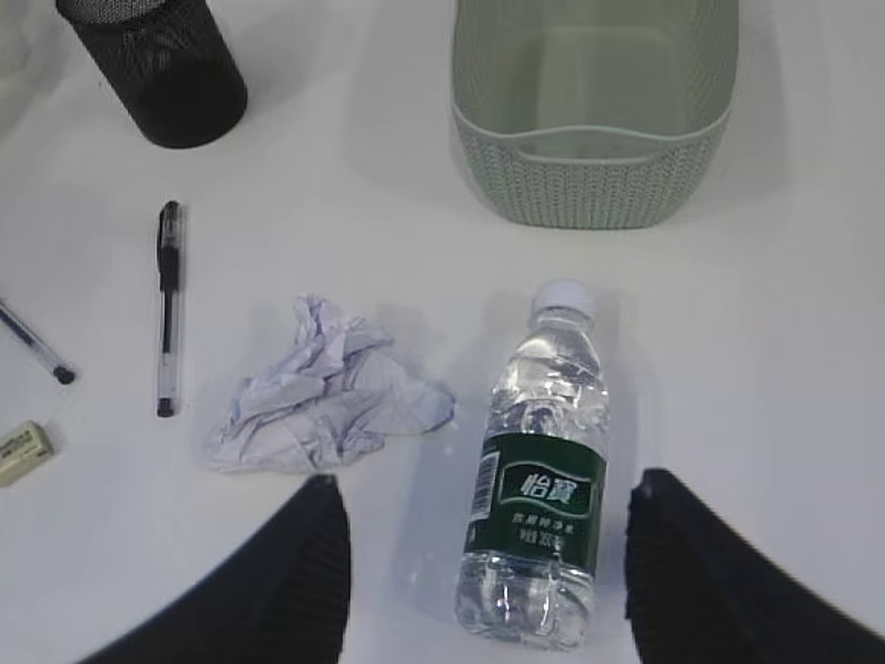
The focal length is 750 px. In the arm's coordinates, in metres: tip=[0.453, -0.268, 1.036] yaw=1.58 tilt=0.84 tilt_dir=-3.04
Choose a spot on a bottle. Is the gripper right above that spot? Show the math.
Bottle: pixel (526, 587)
Where the gripper would land: (524, 594)
Offset right in the picture ≈ 0.001 m
Offset up in the picture ≈ 0.003 m
Picture right, in the arm's axes = (cos(yaw), sin(yaw)) = (cos(1.58), sin(1.58)) = (-0.009, 1.000)
Picture up, in the arm's axes = (-sin(yaw), cos(yaw)) = (-1.000, -0.009)
Move = offset right · picture right + offset up · picture up = 0.001 · (-0.009, 1.000) + 0.003 · (-1.000, -0.009) = (-0.003, 0.001) m
Target = tip + move = (0.453, -0.268) + (-0.003, 0.001) = (0.450, -0.267) m
Distance to move = √((-0.003)² + 0.001²) = 0.003 m
Lined up (within 0.02 m)? 0.003 < 0.02, so yes
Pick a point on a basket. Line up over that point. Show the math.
Basket: pixel (594, 102)
Where the gripper would land: (524, 594)
Offset right in the picture ≈ 0.056 m
Offset up in the picture ≈ 0.317 m
Picture right, in the arm's axes = (cos(yaw), sin(yaw)) = (cos(1.58), sin(1.58)) = (-0.009, 1.000)
Picture up, in the arm's axes = (-sin(yaw), cos(yaw)) = (-1.000, -0.009)
Move = offset right · picture right + offset up · picture up = 0.056 · (-0.009, 1.000) + 0.317 · (-1.000, -0.009) = (-0.318, 0.053) m
Target = tip + move = (0.453, -0.268) + (-0.318, 0.053) = (0.135, -0.215) m
Distance to move = √((-0.318)² + 0.053²) = 0.322 m
Lined up before moving (within 0.02 m)? 0.322 ≥ 0.02, so no
